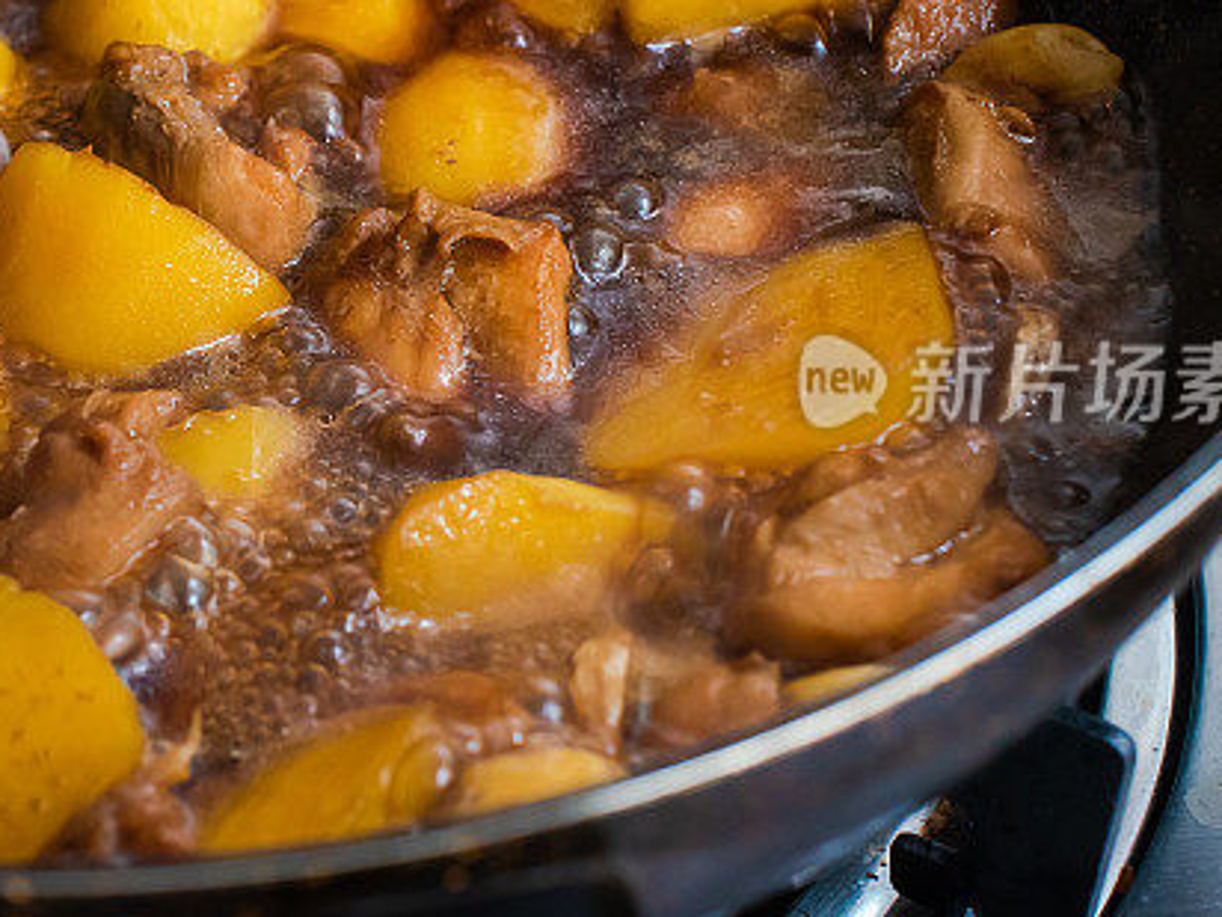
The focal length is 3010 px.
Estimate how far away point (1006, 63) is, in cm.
41.1
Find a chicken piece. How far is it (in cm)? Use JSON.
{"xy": [879, 550], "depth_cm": 34.8}
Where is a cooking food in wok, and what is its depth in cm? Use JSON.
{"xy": [268, 336], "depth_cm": 39.1}
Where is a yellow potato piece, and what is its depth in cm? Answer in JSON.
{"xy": [787, 363], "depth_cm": 37.2}
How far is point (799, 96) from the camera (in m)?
0.414
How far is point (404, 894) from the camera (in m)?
0.270
